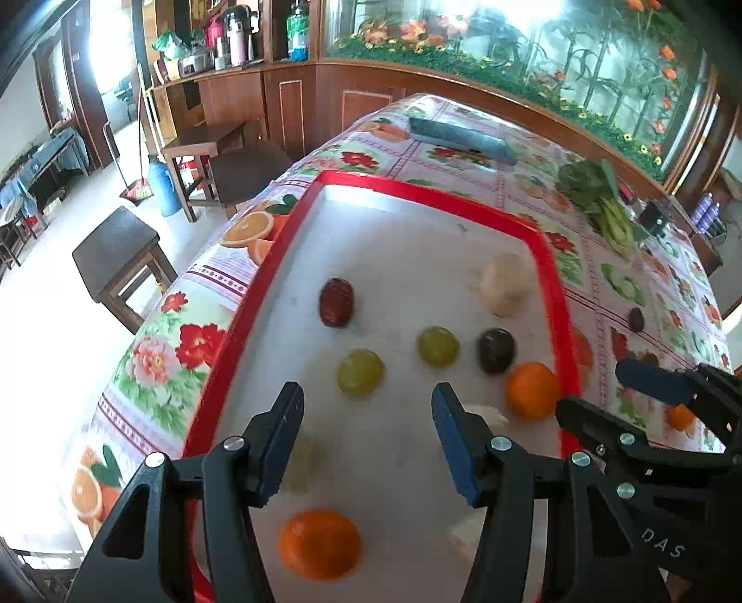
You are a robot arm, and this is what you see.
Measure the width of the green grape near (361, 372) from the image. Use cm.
2.7 centimetres
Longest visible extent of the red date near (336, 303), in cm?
3.1 centimetres
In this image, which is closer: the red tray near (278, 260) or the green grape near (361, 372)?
The green grape
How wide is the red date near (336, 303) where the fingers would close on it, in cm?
2.1 centimetres
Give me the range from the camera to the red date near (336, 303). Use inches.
6.5 inches
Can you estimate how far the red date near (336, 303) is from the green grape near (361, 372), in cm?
4.5 centimetres
